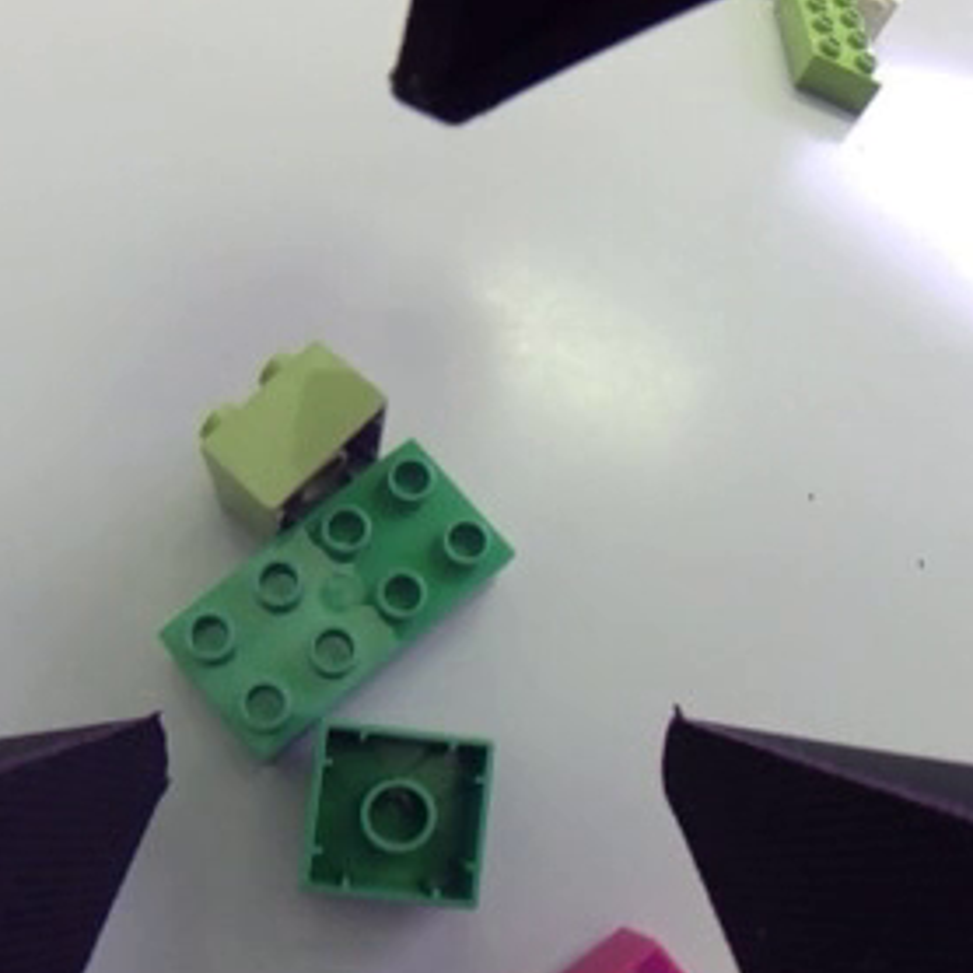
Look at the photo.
distance from the large green brick at (355, 579) to the small green brick at (400, 782) (cm): 3.8
the small green brick at (400, 782) aperture needed (cm): 3.2
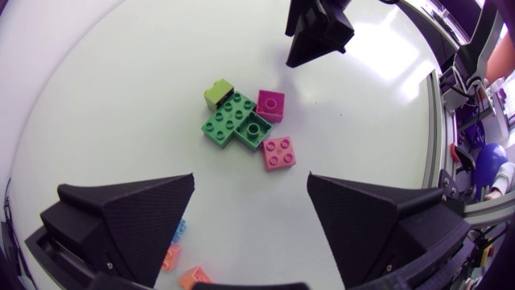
the pink-red square brick at (278, 147) aperture needed (cm): 3.3
